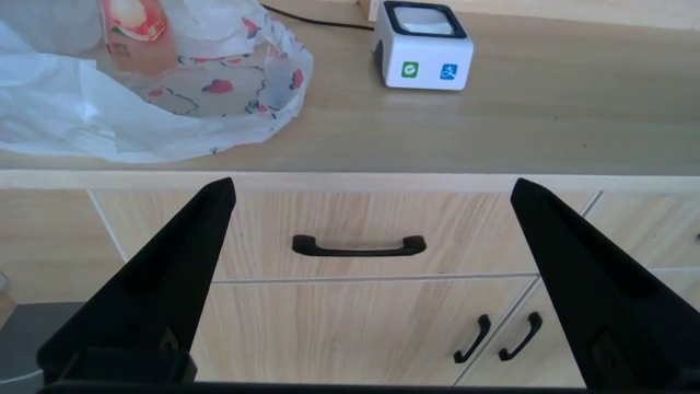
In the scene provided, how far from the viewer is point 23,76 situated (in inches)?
7.52

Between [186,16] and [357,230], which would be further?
[186,16]

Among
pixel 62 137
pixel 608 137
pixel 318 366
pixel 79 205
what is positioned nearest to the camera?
pixel 62 137

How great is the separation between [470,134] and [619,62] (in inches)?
15.48

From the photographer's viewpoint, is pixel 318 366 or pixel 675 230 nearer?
pixel 675 230

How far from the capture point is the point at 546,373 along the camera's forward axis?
644 mm

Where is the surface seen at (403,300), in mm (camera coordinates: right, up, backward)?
(60, -114, -417)

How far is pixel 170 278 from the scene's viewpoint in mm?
81

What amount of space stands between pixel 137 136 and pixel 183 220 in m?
0.173

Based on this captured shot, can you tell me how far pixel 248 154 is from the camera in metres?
0.282

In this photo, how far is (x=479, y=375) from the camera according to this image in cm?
61.7

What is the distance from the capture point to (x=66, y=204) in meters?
0.279

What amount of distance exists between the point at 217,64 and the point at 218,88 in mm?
61

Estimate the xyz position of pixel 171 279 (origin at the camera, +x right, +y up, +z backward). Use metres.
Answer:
(-0.041, -0.017, -0.080)

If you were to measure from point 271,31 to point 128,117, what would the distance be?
8.25 inches

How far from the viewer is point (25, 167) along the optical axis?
25.2cm

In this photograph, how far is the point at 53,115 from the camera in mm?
205

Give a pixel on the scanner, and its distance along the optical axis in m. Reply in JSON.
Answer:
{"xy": [422, 46], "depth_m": 0.378}
